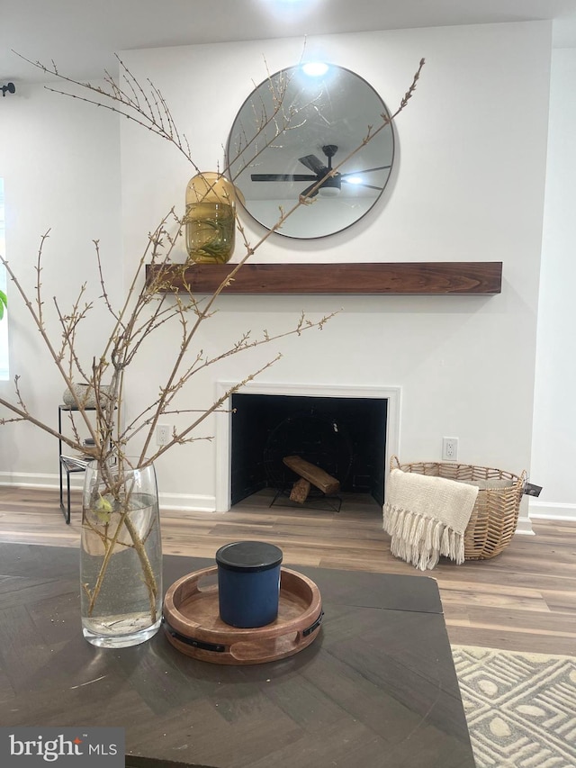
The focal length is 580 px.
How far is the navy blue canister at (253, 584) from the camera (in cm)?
88.8
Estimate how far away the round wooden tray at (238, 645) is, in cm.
87.9
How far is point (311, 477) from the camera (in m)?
3.207
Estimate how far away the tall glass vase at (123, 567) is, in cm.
86.6
